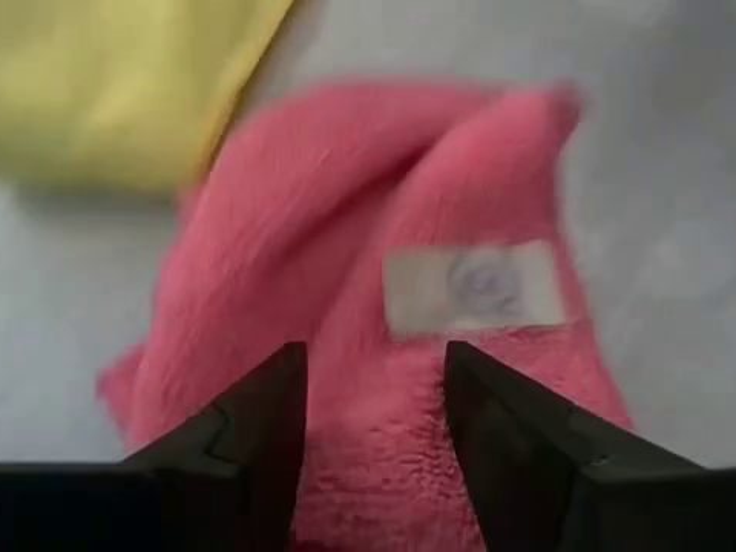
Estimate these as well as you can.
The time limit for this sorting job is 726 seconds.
Q1. I want to know how far the surface at 709,358 is from the camera. Measure in millimetres. A rough figure will do. Tell me briefly.
A1. It's about 155 mm away.

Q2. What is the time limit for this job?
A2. 726 seconds

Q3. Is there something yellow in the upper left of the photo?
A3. Yes, there is a yellow item in the upper left.

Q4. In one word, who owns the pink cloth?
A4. Unknown

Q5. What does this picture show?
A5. A blurry close-up shows two dark gripper fingers over a crumpled piece of fabric, with something yellow nearby on a pale surface.

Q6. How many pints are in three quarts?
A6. There are six pints in three quarts.

Q7. how far between the white label located at 474,287 and the surface at 703,52
Measure in millimetres. A rough figure will do. Tell me briefly.
A7. About 147 mm, straight-line.

